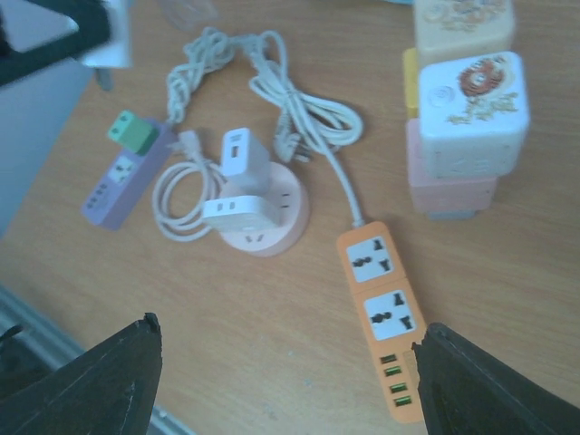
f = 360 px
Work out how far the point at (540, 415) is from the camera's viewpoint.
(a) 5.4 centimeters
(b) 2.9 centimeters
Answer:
a
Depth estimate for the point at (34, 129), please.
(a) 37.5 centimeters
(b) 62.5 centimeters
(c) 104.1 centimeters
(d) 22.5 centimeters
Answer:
b
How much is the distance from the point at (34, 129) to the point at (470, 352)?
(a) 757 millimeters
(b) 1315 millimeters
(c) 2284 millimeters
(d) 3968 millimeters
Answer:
a
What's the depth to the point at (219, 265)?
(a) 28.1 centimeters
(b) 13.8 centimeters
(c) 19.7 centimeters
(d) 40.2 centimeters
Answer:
d
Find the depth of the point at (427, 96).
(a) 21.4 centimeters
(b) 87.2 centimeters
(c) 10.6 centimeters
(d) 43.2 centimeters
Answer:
a
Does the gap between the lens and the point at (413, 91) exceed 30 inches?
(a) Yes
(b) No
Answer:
b
